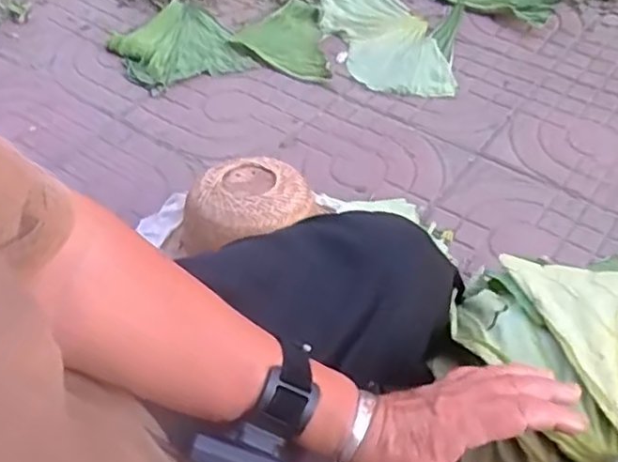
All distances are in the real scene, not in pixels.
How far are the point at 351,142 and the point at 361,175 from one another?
0.085 m

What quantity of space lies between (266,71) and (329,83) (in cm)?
12.5

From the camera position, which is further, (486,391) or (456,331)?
(456,331)

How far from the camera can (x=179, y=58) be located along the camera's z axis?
1.349 meters

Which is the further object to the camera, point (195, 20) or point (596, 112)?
point (195, 20)

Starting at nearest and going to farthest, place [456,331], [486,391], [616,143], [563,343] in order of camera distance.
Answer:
[486,391], [563,343], [456,331], [616,143]

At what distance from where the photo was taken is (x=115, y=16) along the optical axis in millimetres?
1464

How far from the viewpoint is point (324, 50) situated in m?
1.357

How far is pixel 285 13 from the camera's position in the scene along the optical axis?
1450 mm

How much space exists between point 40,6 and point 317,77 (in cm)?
68.0

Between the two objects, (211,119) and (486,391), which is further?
(211,119)

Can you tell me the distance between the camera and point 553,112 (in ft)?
4.079

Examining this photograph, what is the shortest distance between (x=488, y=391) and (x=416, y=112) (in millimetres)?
858

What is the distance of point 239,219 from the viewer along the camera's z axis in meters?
0.797

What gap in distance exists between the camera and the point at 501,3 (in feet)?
4.747

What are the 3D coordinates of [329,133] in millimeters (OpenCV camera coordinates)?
(37, -178, 1221)

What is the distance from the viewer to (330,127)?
4.038 feet

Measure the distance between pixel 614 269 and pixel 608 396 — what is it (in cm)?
22.6

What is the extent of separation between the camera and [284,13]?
1.449 meters

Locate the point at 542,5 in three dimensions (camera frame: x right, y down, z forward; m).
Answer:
(0.482, -0.467, 1.378)

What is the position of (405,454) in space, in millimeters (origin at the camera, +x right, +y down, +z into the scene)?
(60, 140, 419)

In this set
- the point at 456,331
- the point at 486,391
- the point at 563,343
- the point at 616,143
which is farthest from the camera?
the point at 616,143

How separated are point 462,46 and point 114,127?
2.376 ft
